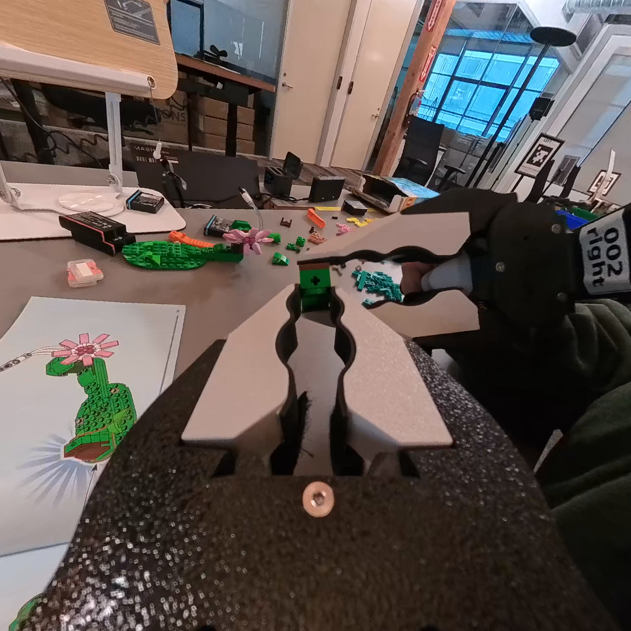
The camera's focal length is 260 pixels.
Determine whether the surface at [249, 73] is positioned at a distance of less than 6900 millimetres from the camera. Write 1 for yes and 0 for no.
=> 1
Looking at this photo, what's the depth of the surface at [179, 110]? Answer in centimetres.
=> 315.9
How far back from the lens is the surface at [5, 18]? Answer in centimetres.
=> 24.5
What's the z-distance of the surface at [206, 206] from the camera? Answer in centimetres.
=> 56.0
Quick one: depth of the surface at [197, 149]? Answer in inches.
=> 134.4
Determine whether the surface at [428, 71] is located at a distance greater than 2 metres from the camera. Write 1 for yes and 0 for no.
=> 1
